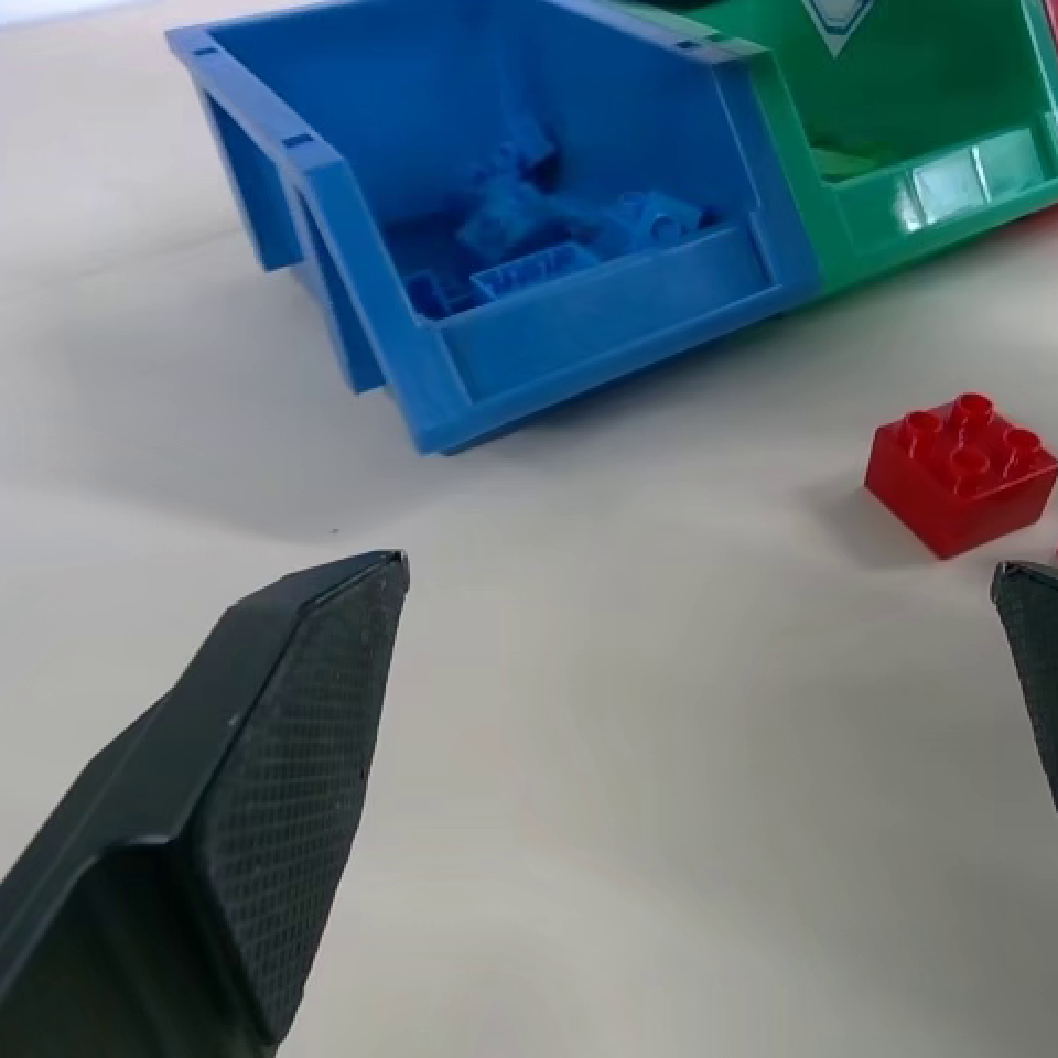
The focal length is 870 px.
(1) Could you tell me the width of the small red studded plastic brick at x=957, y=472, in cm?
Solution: roughly 4.2 cm
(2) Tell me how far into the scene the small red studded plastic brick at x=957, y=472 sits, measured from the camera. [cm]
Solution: Somewhere near 21.2 cm.
